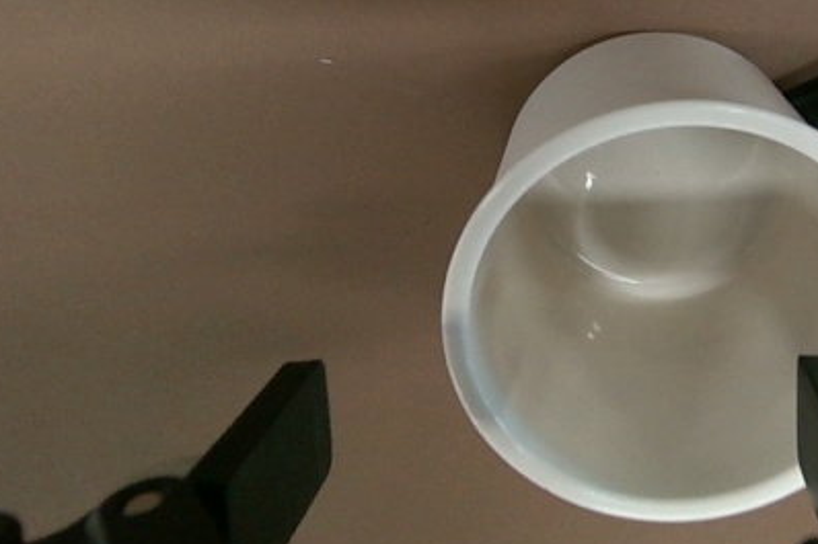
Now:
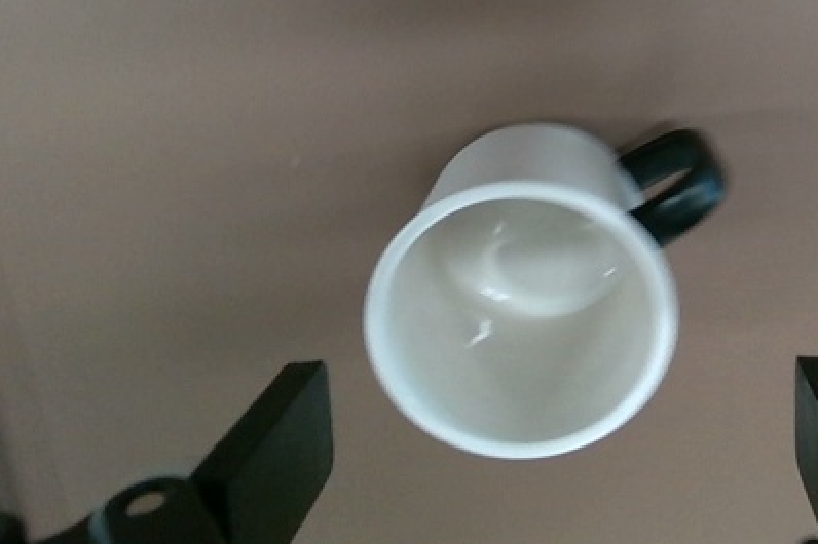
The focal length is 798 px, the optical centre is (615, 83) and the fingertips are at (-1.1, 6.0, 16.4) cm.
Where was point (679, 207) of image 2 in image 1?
out of view
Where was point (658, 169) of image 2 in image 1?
out of view
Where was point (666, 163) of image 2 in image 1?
out of view
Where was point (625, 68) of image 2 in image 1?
out of view
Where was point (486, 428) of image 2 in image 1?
[601, 474]
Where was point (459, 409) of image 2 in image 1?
[566, 444]
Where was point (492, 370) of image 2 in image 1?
[606, 390]
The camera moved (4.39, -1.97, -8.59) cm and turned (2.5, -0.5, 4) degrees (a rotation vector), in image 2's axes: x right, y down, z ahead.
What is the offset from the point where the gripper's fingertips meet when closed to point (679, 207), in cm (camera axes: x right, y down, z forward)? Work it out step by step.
Match in image 1: out of view, so can't triangulate
Depth ≈ 26.2 cm
Right of the camera = (x − centre x) × depth / focal length = (679 − 615) × 26.2 / 798 = 2.1 cm
Down from the camera = (y − centre y) × depth / focal length = (207 − 83) × 26.2 / 798 = 4.1 cm
From the fingertips = (right, down, depth) − fingertips = (2.1, 4.1, 26.2) − (-1.1, 6.0, 16.4) = (3.2, -1.9, 9.8) cm
Would closing now pinch that exact spot? no
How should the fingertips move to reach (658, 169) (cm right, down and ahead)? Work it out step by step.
Match in image 1: out of view, so can't triangulate
Depth ≈ 29.9 cm
Right of the camera = (x − centre x) × depth / focal length = (658 − 615) × 29.9 / 798 = 1.6 cm
Down from the camera = (y − centre y) × depth / focal length = (169 − 83) × 29.9 / 798 = 3.2 cm
From the fingertips = (right, down, depth) − fingertips = (1.6, 3.2, 29.9) − (-1.1, 6.0, 16.4) = (2.7, -2.8, 13.5) cm
Would closing now pinch that exact spot? no
